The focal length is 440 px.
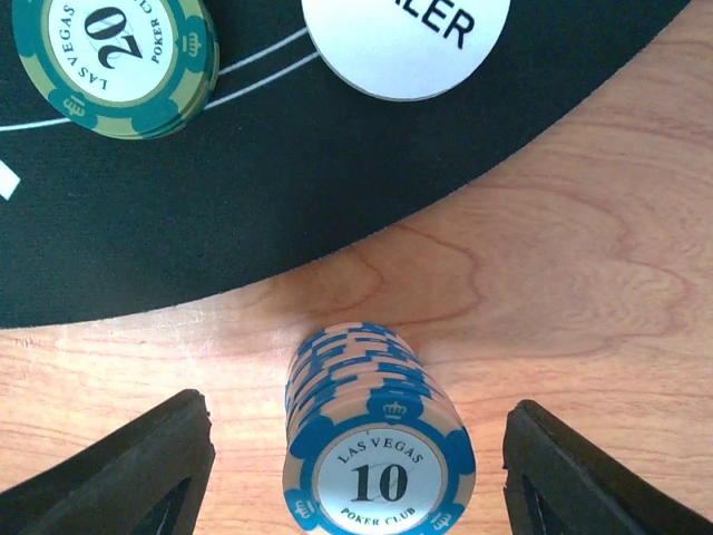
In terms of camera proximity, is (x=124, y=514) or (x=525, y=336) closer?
(x=124, y=514)

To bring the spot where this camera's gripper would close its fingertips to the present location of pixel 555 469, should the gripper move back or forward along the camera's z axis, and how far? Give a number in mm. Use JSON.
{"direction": "back", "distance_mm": 26}

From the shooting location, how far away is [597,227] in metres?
0.119

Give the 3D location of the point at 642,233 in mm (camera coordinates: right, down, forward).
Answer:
(79, -9, 120)

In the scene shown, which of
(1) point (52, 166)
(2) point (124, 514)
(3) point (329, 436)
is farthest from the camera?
(1) point (52, 166)

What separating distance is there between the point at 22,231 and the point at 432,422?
0.113 metres

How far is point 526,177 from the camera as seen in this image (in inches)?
4.51

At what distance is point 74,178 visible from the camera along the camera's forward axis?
110mm

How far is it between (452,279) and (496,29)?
0.204 feet

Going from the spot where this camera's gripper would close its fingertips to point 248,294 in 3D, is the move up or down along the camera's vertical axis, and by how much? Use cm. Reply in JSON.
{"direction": "up", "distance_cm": 2.6}

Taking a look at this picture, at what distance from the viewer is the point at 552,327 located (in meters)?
0.126

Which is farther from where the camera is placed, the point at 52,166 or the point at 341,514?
the point at 52,166

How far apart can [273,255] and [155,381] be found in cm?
5.3

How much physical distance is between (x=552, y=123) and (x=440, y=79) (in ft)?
0.104

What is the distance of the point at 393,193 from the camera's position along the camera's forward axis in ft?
0.370

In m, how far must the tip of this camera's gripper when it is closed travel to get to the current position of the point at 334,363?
0.014

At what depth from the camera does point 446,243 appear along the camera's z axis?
0.118 m

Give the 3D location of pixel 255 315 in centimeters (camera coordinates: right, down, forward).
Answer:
(-2.9, 1.4, 12.3)

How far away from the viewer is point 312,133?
10.8cm

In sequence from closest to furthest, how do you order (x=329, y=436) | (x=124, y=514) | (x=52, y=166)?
(x=124, y=514) → (x=329, y=436) → (x=52, y=166)

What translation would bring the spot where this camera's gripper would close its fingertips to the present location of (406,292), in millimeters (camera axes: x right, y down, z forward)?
(13, -27, 27)

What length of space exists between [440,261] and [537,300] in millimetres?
31

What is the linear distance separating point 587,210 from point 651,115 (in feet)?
0.092

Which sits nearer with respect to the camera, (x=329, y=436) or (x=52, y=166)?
(x=329, y=436)

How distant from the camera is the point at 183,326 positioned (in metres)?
0.123

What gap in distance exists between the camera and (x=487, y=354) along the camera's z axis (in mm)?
128

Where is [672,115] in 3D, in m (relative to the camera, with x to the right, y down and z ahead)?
(0.082, -0.039, 0.112)
